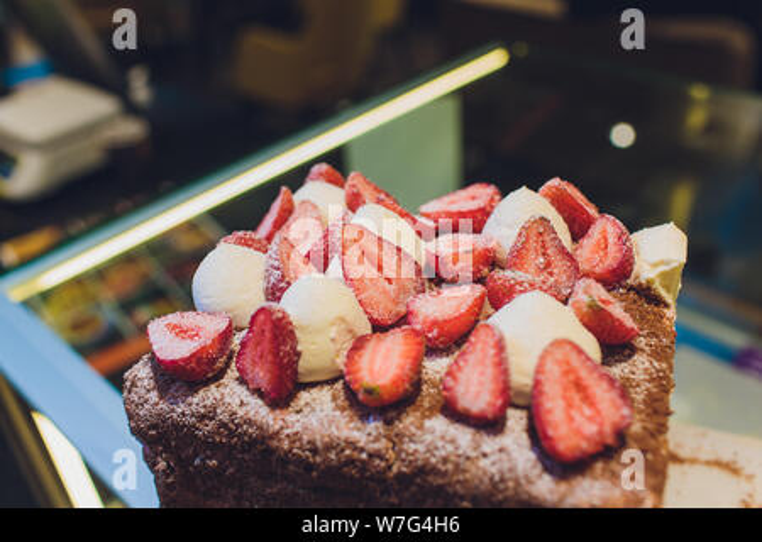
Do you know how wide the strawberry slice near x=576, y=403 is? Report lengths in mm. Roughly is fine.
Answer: 26 millimeters
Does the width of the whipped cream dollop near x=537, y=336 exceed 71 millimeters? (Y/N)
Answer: N
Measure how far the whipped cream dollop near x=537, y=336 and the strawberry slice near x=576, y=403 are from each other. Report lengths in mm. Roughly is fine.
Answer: 24 millimeters
